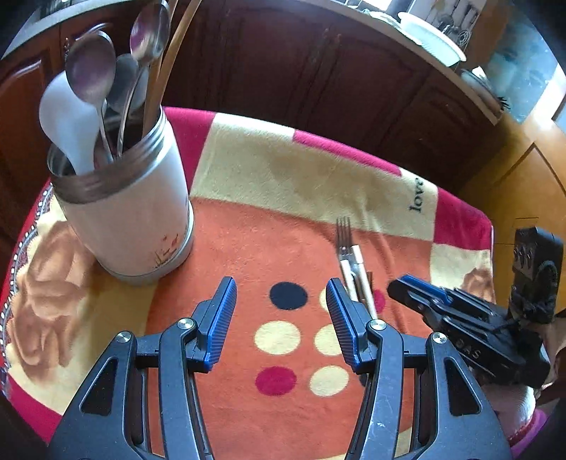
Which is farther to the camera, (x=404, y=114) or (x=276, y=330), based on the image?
(x=404, y=114)

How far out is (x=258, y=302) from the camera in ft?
0.622

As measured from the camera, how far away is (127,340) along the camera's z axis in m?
0.063

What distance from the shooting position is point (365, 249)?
9.77 inches

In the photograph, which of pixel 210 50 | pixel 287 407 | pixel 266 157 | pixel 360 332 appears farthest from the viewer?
pixel 210 50

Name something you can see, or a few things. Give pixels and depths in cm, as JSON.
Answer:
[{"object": "white utensil cup", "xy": [131, 212], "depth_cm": 10.2}, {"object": "patterned blanket", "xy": [301, 177], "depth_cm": 24.2}]

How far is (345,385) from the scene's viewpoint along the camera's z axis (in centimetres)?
16.5

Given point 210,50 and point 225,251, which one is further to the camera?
point 210,50

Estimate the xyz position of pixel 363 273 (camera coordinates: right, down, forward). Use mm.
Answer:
(88, 44, 215)

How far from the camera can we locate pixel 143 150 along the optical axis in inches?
3.54

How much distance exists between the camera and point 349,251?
0.780ft

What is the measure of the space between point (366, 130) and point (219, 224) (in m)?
0.908

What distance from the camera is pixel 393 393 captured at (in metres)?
0.044

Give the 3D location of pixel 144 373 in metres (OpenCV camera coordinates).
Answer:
(-0.056, 0.059, 0.063)

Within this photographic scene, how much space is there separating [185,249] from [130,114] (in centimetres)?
12.0

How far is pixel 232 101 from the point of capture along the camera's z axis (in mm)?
812

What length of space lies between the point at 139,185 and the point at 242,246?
0.128 m

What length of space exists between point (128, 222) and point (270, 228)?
5.77 inches
